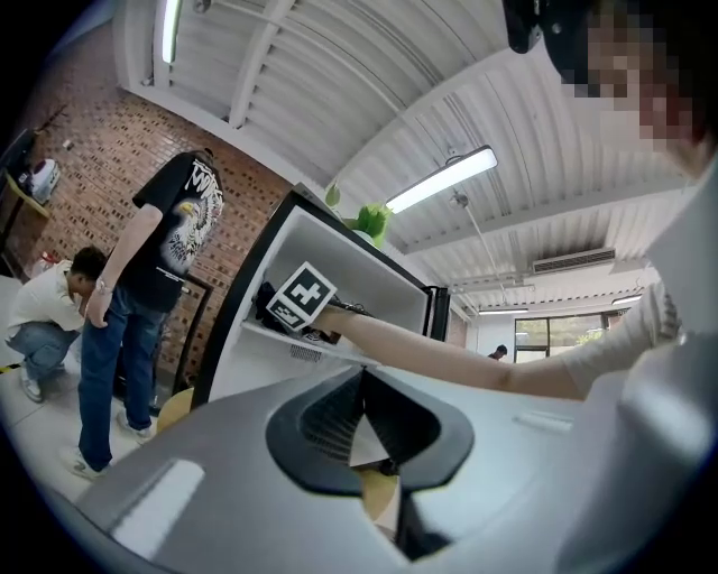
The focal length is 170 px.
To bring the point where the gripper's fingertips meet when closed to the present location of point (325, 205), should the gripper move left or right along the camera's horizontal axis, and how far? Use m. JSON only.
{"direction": "left", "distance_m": 0.071}

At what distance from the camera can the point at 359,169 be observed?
71.96 inches

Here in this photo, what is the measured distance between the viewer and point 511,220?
1662 mm

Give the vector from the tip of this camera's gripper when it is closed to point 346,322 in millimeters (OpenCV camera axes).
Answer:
(-37, 13, 173)

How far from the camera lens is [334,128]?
139.5 cm

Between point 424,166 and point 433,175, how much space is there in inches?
17.14

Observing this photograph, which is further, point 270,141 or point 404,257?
point 404,257

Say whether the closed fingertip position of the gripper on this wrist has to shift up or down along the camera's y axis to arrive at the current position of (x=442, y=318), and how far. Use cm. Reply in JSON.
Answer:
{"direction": "down", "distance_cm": 3.5}

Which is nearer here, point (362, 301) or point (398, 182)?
point (362, 301)

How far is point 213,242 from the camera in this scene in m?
1.197

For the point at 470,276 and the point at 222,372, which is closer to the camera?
the point at 222,372

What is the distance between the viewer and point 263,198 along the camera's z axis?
1502 mm

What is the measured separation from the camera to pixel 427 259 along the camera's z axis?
3096 mm

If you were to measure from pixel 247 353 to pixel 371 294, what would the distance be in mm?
361

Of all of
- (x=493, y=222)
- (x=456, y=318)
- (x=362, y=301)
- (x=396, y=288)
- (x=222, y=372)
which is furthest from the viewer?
(x=456, y=318)

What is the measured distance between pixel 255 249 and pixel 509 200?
8.128 ft

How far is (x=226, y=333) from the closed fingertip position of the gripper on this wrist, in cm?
18.6

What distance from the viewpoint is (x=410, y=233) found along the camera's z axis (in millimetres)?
2672

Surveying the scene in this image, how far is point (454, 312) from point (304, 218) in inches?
167.27

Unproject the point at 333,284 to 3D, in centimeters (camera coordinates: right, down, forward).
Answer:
(-8.7, 0.4, 50.0)

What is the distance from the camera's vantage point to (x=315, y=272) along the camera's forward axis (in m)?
0.248

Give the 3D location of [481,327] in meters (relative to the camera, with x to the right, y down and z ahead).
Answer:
(3.084, 1.174, 3.833)

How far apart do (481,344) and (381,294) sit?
15.198 ft

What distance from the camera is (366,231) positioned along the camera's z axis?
473 millimetres

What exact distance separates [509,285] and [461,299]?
117.1cm

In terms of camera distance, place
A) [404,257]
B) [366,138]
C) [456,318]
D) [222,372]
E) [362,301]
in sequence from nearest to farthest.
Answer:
[222,372] < [362,301] < [366,138] < [404,257] < [456,318]

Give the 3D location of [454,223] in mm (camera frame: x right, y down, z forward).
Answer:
(1311, -849, 2193)
